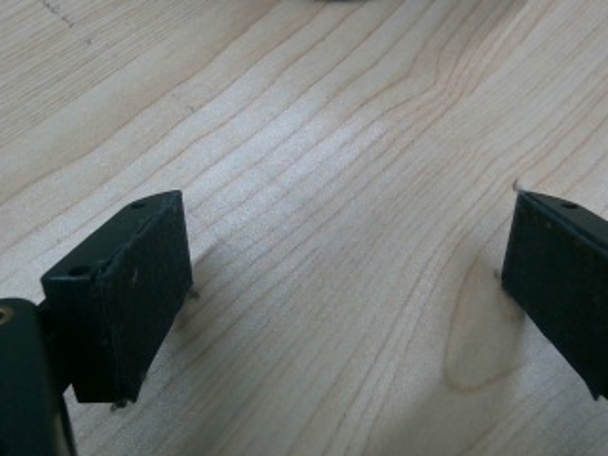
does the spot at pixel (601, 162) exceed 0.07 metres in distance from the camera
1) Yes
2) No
1)

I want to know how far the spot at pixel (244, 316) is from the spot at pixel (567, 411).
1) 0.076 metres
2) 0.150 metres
1)

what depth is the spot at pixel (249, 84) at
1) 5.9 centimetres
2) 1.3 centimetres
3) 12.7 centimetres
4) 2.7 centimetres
3)

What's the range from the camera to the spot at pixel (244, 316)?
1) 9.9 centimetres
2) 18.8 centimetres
1)

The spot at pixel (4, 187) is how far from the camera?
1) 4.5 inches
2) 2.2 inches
1)

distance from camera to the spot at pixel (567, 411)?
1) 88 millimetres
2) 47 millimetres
1)

